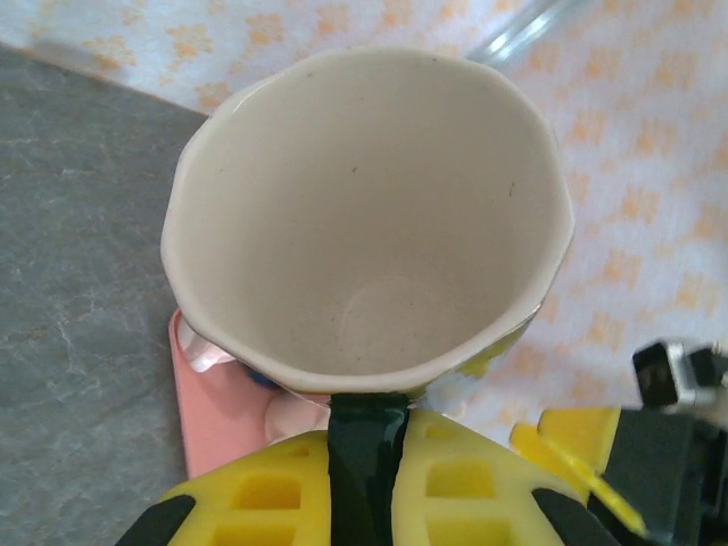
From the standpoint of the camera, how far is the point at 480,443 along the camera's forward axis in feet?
0.245

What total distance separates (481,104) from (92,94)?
22.49 inches

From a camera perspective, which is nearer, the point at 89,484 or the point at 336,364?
the point at 336,364

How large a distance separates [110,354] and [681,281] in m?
0.693

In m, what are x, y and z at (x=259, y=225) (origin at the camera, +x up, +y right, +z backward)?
(0.013, -0.026, -0.119)

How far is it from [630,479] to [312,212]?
195 mm

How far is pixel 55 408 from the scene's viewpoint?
35.0cm

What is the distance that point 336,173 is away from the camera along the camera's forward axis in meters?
0.128

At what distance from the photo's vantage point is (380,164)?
127mm

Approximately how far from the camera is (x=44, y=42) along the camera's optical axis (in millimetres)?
491

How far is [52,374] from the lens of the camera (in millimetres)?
360

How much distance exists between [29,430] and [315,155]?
0.348 meters

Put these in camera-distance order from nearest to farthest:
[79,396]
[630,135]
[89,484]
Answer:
[89,484] < [79,396] < [630,135]

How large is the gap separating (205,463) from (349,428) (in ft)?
1.296

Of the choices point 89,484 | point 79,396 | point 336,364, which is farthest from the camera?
point 79,396

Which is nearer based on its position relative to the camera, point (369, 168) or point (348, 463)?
point (348, 463)

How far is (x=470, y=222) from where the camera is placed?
122mm

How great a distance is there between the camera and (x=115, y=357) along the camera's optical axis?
0.403m

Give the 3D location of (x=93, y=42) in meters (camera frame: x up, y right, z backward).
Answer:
(0.267, -0.305, -0.511)

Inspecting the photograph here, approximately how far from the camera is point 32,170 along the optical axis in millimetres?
428

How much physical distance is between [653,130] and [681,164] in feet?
0.205

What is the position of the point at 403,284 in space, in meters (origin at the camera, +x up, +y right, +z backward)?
(-0.004, 0.015, -0.149)

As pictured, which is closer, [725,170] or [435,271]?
[435,271]
